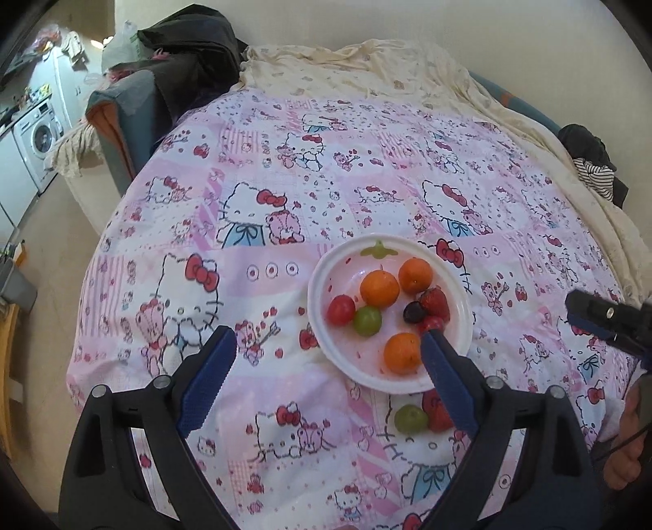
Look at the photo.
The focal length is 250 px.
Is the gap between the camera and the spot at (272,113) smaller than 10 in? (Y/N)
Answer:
N
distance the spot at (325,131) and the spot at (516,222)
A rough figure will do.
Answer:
About 18 in, straight-line.
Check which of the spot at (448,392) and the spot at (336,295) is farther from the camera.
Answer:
the spot at (336,295)
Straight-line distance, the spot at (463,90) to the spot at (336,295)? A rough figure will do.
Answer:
53 in or so.
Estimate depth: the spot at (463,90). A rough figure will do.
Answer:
Close to 37 in.
